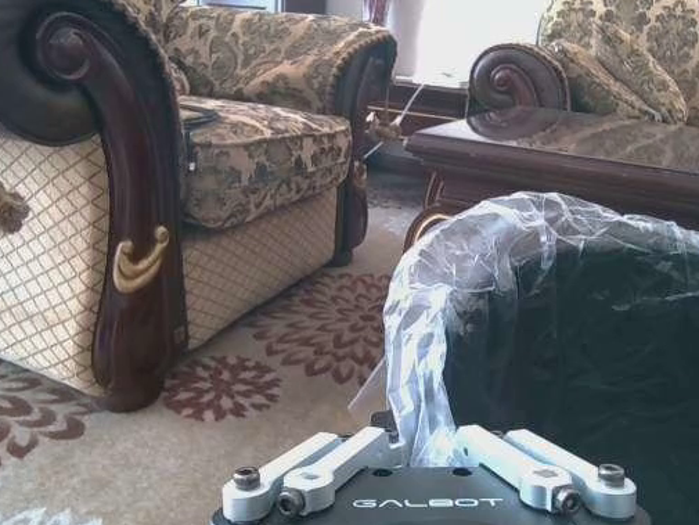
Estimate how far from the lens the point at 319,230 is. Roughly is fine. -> Approx. 1459 millimeters
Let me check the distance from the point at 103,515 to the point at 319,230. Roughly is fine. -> Approx. 874 millimeters
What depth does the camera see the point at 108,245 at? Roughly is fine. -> Approx. 845 millimeters
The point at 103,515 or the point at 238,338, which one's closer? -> The point at 103,515
